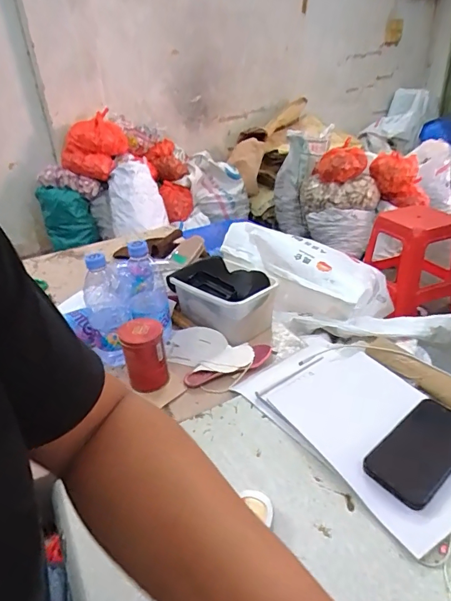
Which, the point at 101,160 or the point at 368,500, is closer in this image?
the point at 368,500

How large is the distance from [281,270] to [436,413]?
1.837ft

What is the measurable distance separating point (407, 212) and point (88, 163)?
188.2cm

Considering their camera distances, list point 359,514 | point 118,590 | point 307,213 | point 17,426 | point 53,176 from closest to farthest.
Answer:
point 17,426 → point 118,590 → point 359,514 → point 53,176 → point 307,213

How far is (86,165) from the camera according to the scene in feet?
8.44

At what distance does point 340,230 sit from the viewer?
104.81 inches

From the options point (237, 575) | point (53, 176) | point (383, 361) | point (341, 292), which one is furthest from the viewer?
point (53, 176)

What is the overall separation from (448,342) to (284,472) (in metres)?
0.80

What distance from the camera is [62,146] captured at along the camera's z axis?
8.438 feet

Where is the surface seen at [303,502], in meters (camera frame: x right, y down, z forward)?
(0.087, 0.226, 0.464)

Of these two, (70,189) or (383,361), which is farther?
(70,189)

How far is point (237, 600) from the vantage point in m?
0.21

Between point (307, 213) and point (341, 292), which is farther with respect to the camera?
point (307, 213)

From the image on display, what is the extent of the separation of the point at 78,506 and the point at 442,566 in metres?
0.34

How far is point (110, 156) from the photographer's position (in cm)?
262.1

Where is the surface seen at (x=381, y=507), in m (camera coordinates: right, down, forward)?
(0.168, 0.223, 0.447)

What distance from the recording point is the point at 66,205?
262.1 centimetres

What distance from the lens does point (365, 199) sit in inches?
101.58

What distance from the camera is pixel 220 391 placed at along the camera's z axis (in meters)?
0.65

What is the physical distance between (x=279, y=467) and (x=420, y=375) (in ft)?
0.82

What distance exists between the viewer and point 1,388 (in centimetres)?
25.0

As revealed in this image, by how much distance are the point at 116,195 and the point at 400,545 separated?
2.56 meters

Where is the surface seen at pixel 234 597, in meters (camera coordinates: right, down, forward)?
(0.005, 0.155, 0.217)
